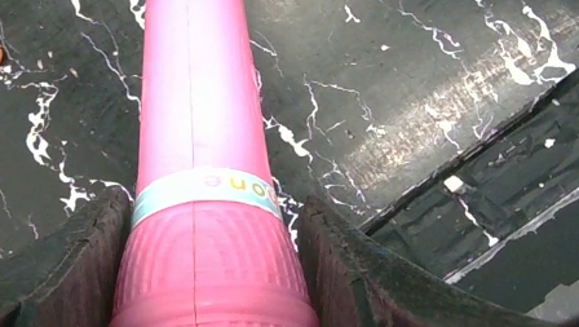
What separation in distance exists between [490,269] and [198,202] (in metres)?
0.375

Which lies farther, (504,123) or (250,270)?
(504,123)

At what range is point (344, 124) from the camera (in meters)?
0.431

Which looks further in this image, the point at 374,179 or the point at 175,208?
the point at 374,179

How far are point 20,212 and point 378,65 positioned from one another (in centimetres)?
30.8

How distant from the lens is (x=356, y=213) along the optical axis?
0.441m

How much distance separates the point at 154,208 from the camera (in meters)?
0.121

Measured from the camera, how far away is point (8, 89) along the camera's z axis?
0.423 metres

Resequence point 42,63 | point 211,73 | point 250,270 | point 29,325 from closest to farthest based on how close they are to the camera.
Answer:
point 29,325 → point 250,270 → point 211,73 → point 42,63

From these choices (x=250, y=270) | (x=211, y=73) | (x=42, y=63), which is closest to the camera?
(x=250, y=270)

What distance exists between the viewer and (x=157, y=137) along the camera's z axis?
0.446ft

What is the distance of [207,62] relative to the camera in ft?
0.486

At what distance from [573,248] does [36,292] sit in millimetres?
445

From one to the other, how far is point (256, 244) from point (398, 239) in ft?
1.138

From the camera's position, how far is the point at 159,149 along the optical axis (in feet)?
0.437

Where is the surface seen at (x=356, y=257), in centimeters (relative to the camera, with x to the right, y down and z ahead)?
(1.1, 1.6, 9.8)

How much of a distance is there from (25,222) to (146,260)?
378mm

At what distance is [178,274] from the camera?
0.107 m

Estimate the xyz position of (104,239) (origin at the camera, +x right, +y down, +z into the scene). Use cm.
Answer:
(-3.7, 1.5, 11.0)

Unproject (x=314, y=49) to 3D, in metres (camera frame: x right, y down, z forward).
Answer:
(0.018, -0.086, 0.423)

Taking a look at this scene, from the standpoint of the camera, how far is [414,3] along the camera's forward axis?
419 millimetres
